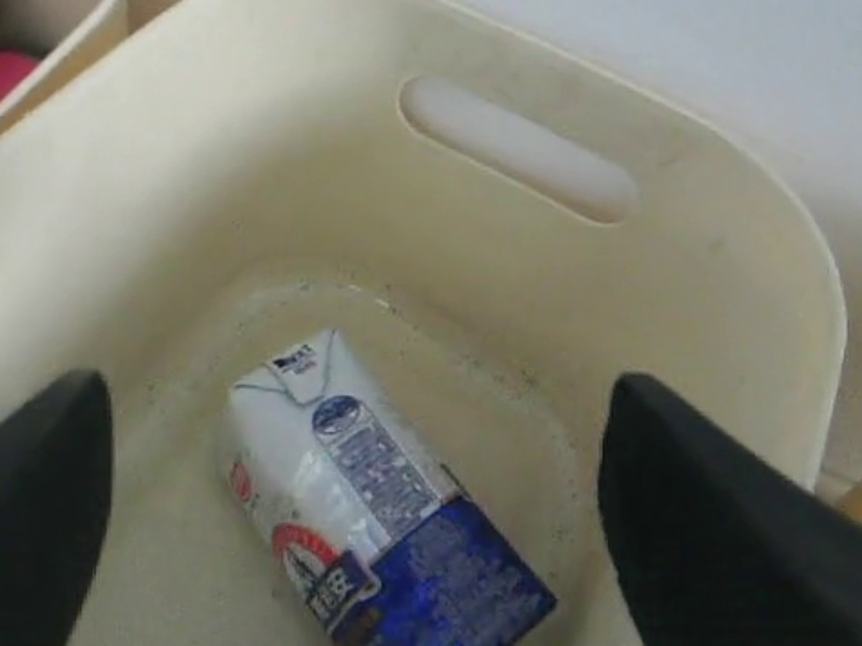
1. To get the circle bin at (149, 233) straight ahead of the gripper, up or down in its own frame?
The gripper should go down.
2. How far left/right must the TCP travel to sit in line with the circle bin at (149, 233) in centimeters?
Should be 6.4 cm left.
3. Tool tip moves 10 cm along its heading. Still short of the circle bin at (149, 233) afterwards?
yes
